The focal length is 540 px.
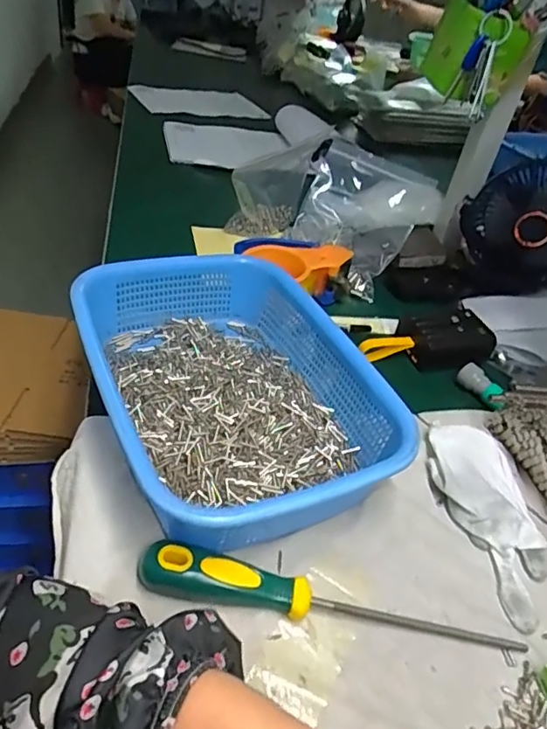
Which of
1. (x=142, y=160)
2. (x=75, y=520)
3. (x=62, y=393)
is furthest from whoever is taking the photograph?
(x=142, y=160)

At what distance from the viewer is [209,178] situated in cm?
94.5

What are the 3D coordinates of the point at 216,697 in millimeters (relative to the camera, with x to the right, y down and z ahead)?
(-24, 140, 226)

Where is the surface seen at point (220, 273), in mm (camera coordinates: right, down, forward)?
(-53, -92, 539)

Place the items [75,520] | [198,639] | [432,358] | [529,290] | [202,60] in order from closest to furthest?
[198,639], [75,520], [432,358], [529,290], [202,60]

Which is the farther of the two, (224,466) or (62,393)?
(62,393)

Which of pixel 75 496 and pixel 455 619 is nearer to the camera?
pixel 455 619

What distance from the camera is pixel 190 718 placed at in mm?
221

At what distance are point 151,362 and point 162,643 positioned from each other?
0.28 metres

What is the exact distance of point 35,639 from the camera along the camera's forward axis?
0.811 ft

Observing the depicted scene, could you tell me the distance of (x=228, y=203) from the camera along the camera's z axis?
92.2 centimetres

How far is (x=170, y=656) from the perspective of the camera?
0.772 ft

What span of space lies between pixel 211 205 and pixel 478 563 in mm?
719

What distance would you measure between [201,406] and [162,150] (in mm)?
805

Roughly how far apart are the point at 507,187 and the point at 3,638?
2.050 ft

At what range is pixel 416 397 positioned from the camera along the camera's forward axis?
55.2 centimetres

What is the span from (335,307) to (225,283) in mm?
167

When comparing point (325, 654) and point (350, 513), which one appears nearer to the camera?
point (325, 654)

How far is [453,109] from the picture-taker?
3.917 feet

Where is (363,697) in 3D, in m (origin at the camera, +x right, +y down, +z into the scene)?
(0.053, 0.196, 0.315)

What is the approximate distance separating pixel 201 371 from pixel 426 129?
1023 millimetres

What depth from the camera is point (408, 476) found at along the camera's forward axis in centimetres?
44.1

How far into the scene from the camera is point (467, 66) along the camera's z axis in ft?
1.75
